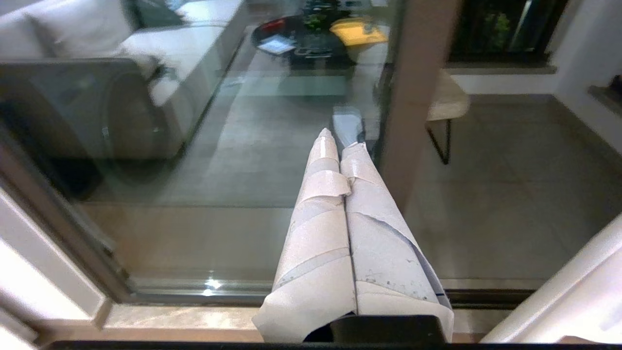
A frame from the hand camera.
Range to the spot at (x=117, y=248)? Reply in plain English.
About 0.99 metres from the camera.
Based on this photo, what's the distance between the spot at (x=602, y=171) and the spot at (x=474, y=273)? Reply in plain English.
Straight line: 1.09 metres.
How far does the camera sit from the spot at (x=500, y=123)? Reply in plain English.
The spot at (x=500, y=123) sits about 2.05 metres away.
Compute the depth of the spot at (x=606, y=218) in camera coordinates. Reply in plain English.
It's roughly 1.50 metres from the lens.
